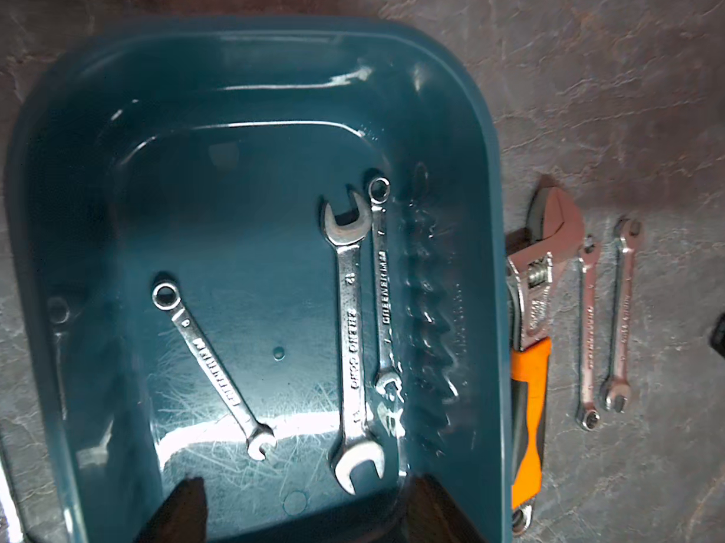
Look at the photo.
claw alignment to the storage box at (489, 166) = right by 6.9 cm; up by 5.3 cm
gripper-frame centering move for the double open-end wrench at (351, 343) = right by 2.3 cm; down by 3.7 cm
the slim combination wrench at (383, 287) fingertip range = 13.0 cm
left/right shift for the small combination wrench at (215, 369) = left by 4.4 cm
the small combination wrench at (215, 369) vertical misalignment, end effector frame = down by 3.7 cm
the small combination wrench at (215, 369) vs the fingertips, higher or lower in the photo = higher
